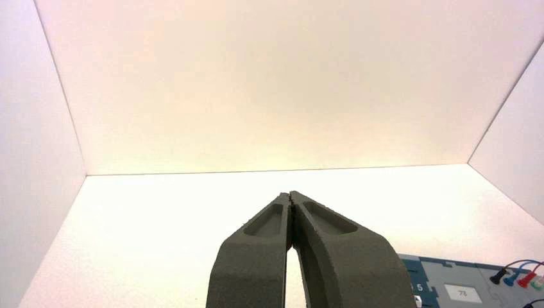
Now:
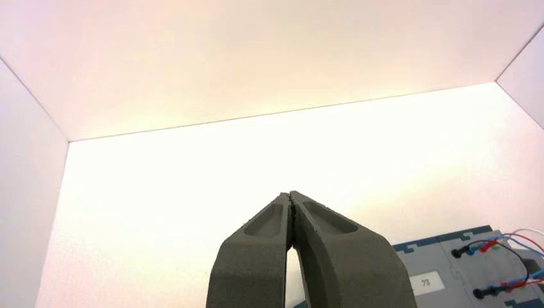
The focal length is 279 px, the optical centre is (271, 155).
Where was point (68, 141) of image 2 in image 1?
[86, 174]
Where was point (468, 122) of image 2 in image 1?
[448, 191]
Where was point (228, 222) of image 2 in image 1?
hidden
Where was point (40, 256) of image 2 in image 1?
[35, 266]
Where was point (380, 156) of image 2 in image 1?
[370, 211]
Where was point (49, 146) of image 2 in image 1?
[72, 172]
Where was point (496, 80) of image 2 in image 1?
[467, 162]
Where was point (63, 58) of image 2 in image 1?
[111, 99]
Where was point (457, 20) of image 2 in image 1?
[424, 105]
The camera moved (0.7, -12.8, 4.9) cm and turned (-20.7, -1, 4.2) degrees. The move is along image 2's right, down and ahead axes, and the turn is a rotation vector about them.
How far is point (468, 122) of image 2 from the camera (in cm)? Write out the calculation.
In image 1: (448, 191)
Lens distortion: small
Without the rotation = (448, 191) rotated by (20.7, 1, -4.2) degrees = (458, 75)
Shift in y = 75 − 122 = -47 px
Pixels from centre = 75 − 155 = -80 px
Depth = (focal length × move down − pixels from centre × move ahead) / shift = (279 × (-12.8) − (-80) × 4.9) / (-47) = (-3571.2 − (-392)) / (-47) = -3179.2 / (-47) = 67.6 cm
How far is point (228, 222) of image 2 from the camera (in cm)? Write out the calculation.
In image 1: hidden, so can't triangulate
Depth ≈ 50.9 cm
